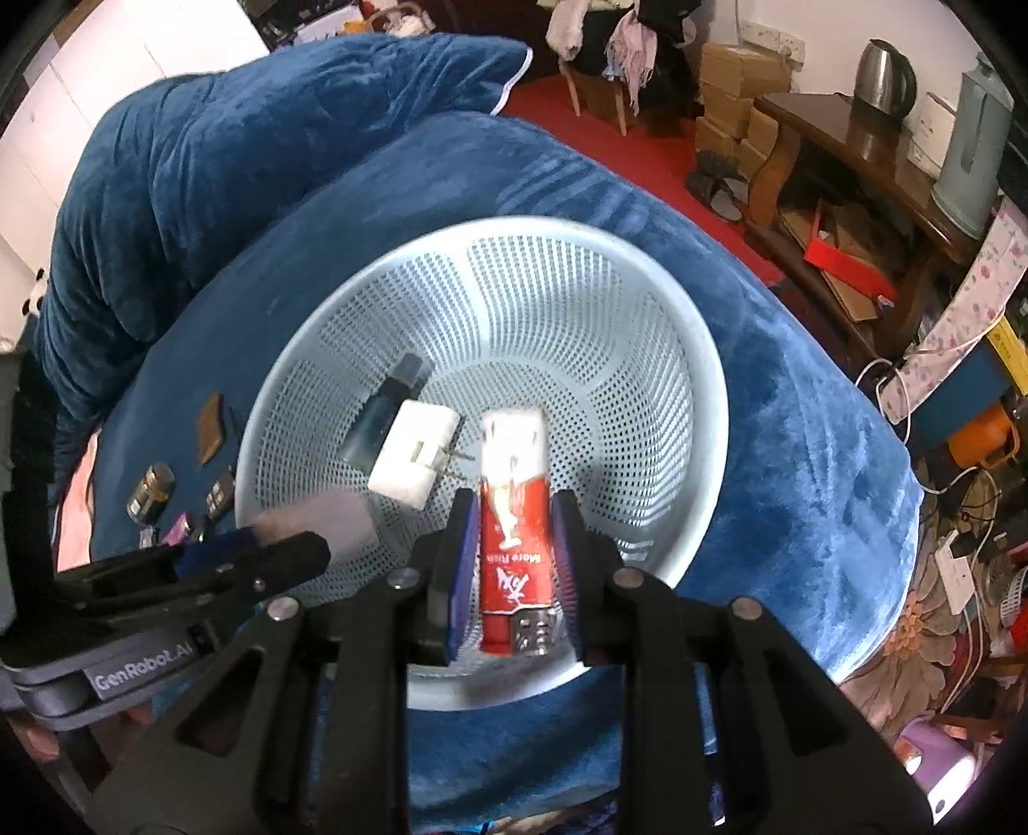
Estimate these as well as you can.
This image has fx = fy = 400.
Pulling the pale blue perforated basket at pixel (675, 334) toward the side edge of the photo it's farthest from: left or right?
Left
If the camera pans left, does the pale blue perforated basket at pixel (675, 334) leave the frame later or earlier than whatever is at the centre right now?
Earlier
